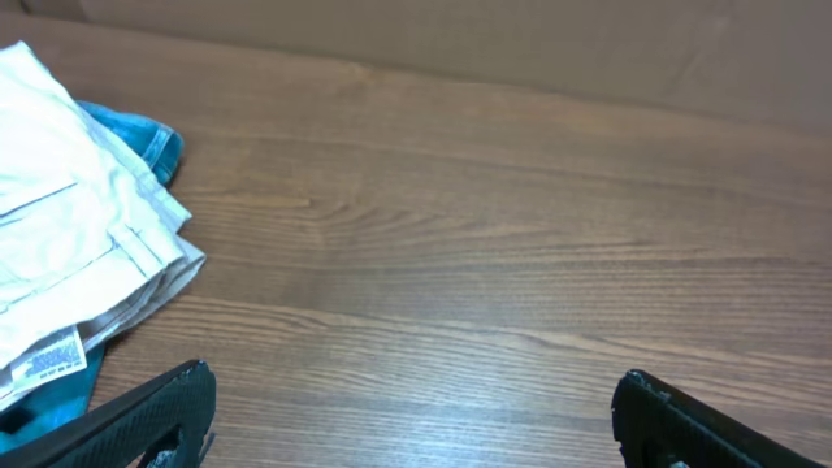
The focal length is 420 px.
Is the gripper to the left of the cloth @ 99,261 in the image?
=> no
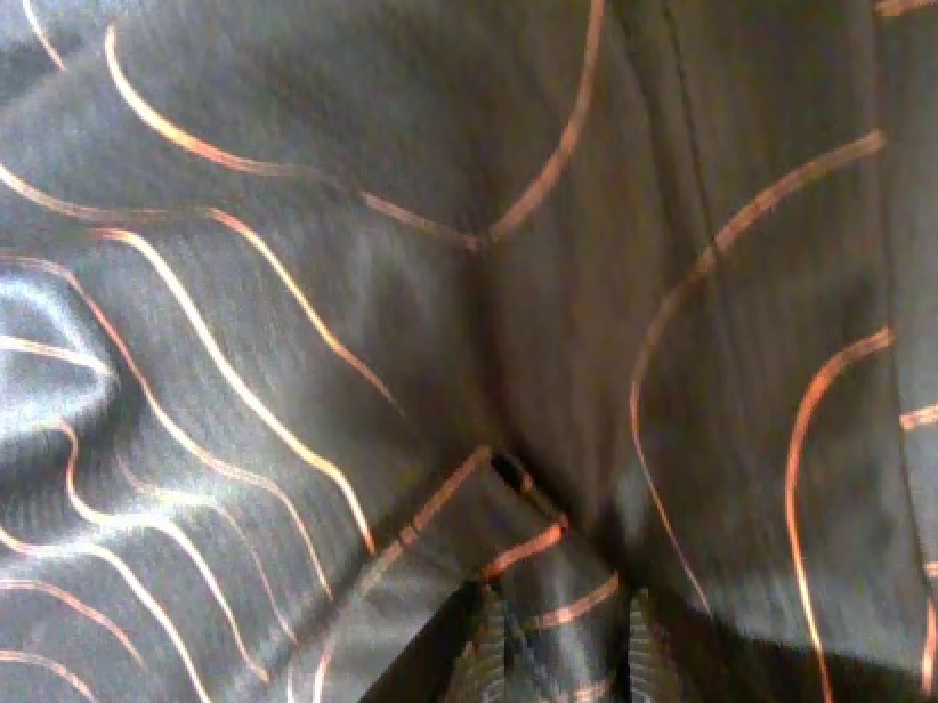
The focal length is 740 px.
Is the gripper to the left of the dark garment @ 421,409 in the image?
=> no
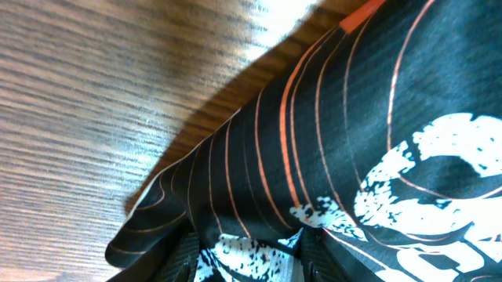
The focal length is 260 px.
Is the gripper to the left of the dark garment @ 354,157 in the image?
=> yes
